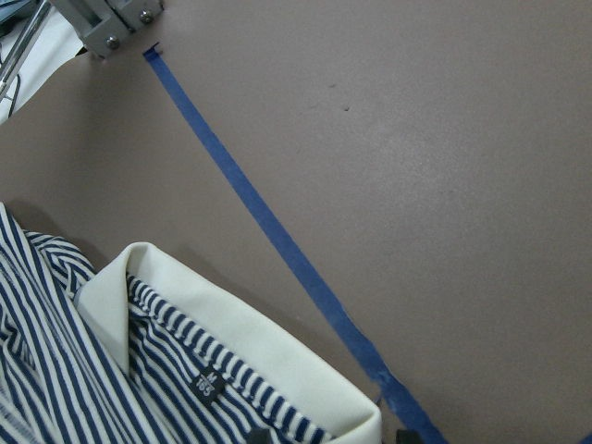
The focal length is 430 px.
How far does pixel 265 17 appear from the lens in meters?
0.30

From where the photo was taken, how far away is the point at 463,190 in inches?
7.94

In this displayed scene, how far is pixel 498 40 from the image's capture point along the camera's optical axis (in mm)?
230

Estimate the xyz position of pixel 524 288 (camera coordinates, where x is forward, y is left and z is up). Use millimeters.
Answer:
(175, -93, -28)

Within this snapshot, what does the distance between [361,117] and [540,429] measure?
0.17m

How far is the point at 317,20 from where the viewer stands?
0.930 ft

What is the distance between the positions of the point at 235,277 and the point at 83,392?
3.48 inches

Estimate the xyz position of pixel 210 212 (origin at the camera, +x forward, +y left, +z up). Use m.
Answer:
(0.246, 0.050, 0.005)

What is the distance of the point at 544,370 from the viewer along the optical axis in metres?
0.16

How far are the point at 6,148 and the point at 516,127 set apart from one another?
1.204ft

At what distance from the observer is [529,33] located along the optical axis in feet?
0.74

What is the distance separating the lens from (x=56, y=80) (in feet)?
1.17

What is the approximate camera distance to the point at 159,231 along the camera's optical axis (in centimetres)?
25.3

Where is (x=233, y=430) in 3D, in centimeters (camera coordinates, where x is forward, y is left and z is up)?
(18.1, 2.7, -8.9)

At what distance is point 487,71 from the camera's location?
0.737 ft

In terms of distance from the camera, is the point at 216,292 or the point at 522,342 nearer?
the point at 522,342

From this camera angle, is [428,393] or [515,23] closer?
[428,393]

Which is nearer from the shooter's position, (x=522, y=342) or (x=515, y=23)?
(x=522, y=342)

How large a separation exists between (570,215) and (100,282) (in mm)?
229

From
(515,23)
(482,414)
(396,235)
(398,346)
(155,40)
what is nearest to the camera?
(482,414)

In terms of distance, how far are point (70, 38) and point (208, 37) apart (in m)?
0.39

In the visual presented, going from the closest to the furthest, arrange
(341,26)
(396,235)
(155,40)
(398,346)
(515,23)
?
(398,346)
(396,235)
(515,23)
(341,26)
(155,40)

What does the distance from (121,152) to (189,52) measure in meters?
0.09
